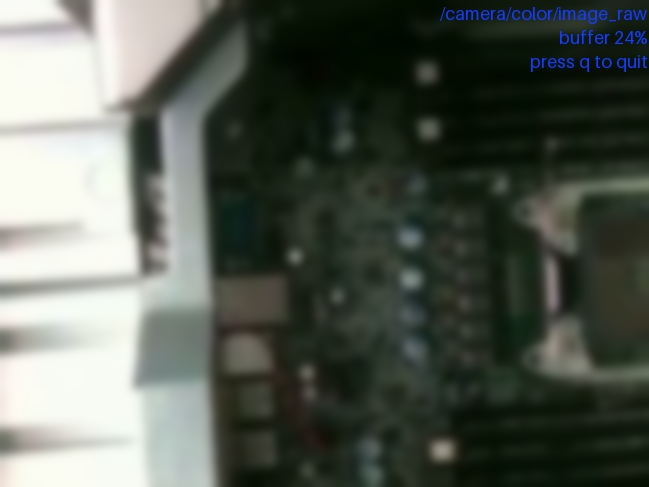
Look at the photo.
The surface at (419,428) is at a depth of 34.7 centimeters.
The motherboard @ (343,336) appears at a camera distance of 35.1 centimeters.
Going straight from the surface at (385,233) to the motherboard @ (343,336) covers 4.2 centimeters.
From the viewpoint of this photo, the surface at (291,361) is 34.6 centimeters away.
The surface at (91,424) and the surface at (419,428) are 13.0 centimeters apart.
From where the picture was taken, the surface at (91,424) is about 36.9 centimeters away.
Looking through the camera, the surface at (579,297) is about 34.7 centimeters away.
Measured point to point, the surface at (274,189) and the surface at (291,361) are 6.5 centimeters apart.
